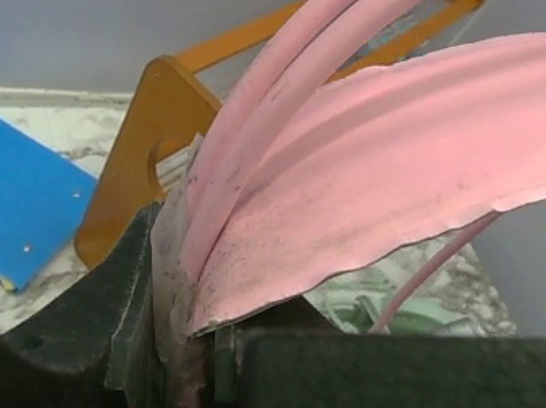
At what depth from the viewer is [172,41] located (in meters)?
0.79

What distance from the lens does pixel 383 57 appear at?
619mm

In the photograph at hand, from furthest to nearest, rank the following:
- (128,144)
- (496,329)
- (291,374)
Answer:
(496,329)
(128,144)
(291,374)

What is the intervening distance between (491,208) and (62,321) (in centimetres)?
5.7

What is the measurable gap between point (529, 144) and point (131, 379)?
62mm

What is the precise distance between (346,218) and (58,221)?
0.63 m

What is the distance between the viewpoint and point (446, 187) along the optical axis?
0.09 meters

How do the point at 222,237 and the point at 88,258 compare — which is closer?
the point at 222,237

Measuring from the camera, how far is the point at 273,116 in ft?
0.32

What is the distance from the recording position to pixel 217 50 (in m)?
0.52

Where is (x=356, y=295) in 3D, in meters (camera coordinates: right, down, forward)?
(0.105, 0.116, 0.833)

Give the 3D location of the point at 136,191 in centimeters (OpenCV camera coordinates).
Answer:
(-12.2, -1.2, 56.2)

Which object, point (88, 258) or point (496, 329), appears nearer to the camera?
point (88, 258)

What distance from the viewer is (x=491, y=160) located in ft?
0.29

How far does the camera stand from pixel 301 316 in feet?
0.27

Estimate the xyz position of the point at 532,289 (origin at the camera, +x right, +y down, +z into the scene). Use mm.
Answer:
(368, 120, 943)

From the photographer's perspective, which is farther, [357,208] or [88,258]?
[88,258]

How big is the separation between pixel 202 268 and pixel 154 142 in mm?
431

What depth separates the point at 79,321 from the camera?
0.261 ft

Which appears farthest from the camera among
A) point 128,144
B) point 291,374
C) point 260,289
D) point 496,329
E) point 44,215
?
point 496,329

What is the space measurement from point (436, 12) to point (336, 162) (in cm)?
69.8

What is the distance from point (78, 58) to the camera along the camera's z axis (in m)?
0.76
